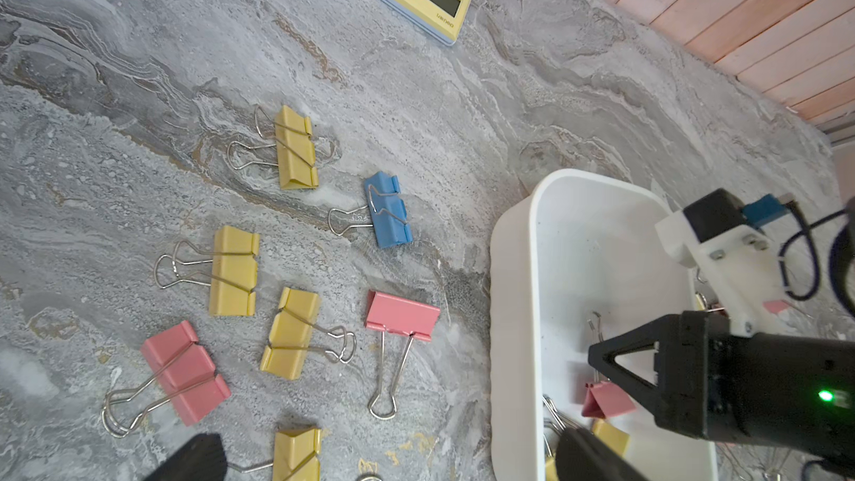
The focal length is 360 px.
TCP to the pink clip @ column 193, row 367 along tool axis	8.9 cm
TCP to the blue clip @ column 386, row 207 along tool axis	17.7 cm
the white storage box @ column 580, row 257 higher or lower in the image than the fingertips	higher
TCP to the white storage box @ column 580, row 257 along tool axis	22.7 cm
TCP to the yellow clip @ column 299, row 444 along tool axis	7.5 cm
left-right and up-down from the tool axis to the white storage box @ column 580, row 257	right by 17.7 cm; down by 7.3 cm
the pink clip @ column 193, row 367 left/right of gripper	left
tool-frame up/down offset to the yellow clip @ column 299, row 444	down by 10.6 cm
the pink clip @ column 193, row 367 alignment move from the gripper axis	left by 11.2 cm; down by 6.3 cm
